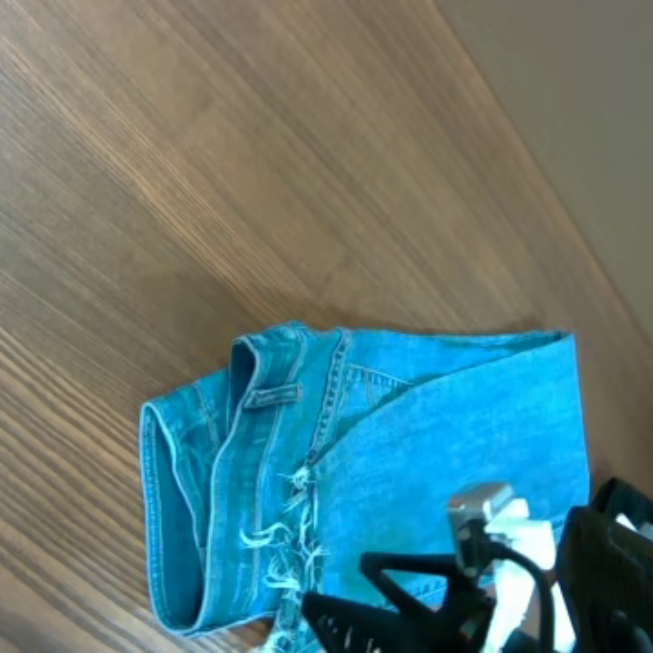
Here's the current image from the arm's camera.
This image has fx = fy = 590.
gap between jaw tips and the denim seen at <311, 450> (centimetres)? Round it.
36 cm.
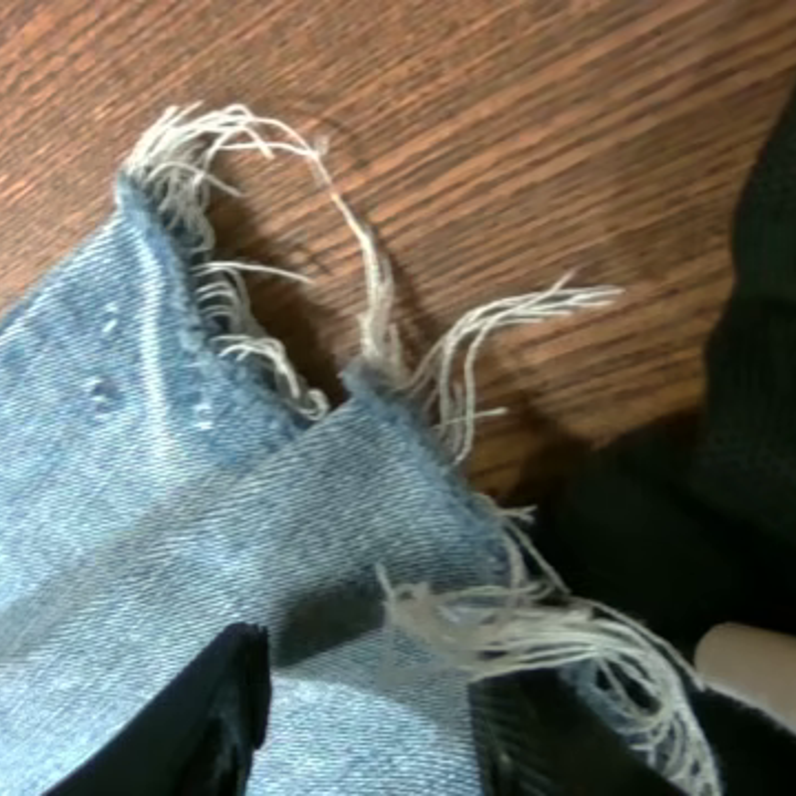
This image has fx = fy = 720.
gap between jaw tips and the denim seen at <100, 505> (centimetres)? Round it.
5 cm.
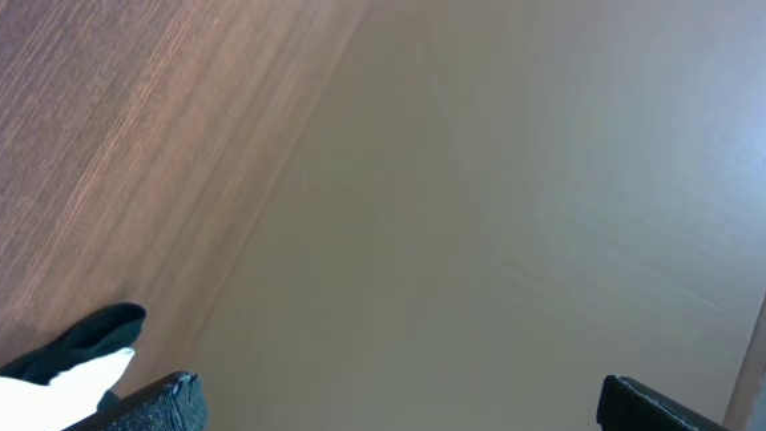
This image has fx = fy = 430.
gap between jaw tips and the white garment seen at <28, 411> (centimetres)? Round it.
25 cm.
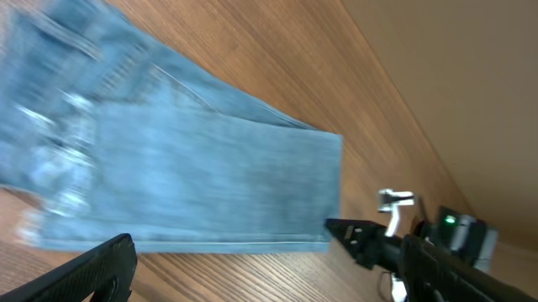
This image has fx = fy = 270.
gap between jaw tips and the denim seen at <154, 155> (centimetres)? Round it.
30 cm.
